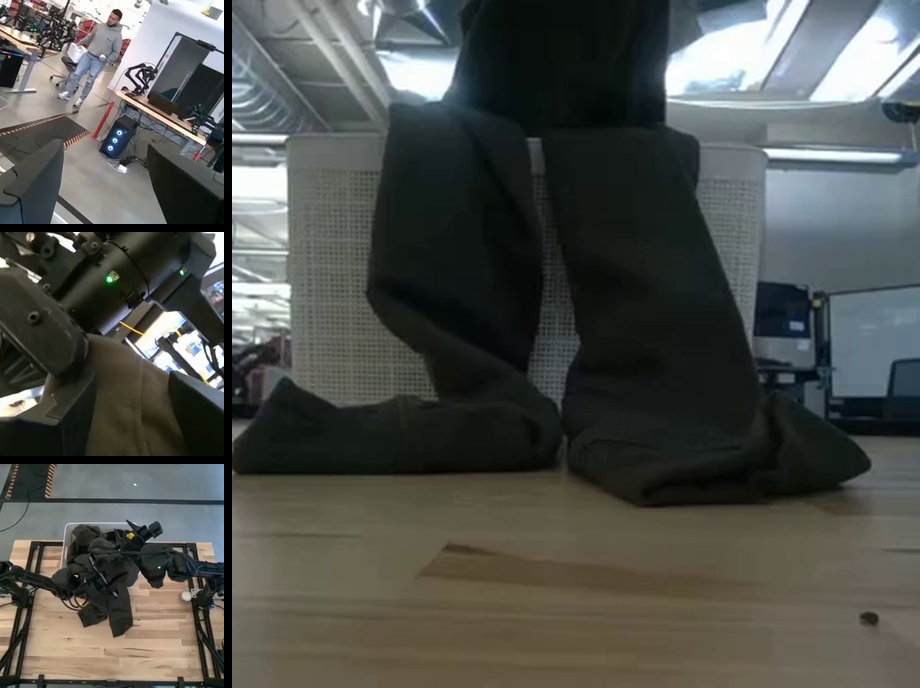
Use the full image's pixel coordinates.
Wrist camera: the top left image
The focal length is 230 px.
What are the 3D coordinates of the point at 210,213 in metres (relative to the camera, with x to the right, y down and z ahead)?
(0.026, 0.028, 0.064)

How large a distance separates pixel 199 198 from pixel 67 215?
68.68 inches

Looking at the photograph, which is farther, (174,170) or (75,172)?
(75,172)

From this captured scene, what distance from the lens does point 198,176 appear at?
71 millimetres

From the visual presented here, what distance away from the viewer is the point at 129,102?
2753 mm

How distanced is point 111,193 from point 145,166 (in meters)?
0.923

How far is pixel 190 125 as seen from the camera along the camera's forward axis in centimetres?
292.3

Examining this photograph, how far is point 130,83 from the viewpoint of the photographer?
10.272 feet

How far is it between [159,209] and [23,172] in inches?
95.26

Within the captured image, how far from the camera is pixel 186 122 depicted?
3.012 meters

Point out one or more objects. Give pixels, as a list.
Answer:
- person (95, 50)

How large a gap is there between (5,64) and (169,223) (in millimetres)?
3120

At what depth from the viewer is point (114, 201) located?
6.595 feet

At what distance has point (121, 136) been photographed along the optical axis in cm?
260.8

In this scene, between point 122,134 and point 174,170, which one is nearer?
point 174,170

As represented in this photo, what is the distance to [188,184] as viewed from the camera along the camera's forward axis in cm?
7.4

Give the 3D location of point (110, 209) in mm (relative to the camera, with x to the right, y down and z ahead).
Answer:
(-17, 827, 1886)
